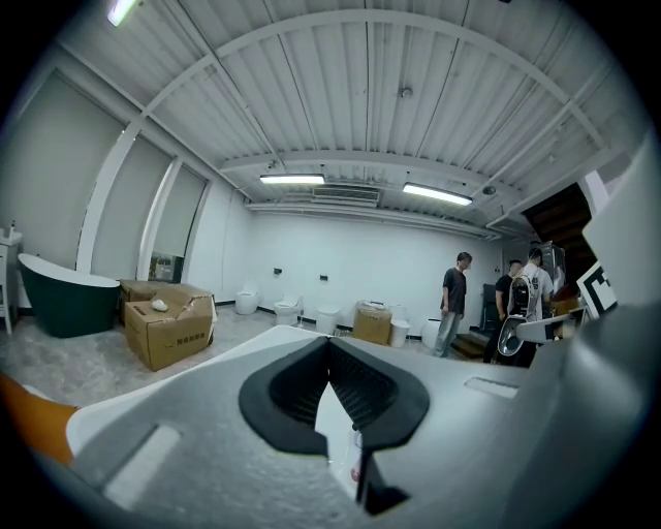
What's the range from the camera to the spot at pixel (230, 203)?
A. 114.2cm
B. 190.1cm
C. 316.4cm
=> C.
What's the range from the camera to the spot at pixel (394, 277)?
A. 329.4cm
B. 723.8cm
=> A.
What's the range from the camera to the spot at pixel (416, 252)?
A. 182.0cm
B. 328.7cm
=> B.
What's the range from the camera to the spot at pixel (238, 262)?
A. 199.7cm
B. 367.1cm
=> B.
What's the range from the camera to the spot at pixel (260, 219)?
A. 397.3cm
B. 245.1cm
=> A.
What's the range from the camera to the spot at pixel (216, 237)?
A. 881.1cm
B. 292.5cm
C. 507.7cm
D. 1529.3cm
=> B.
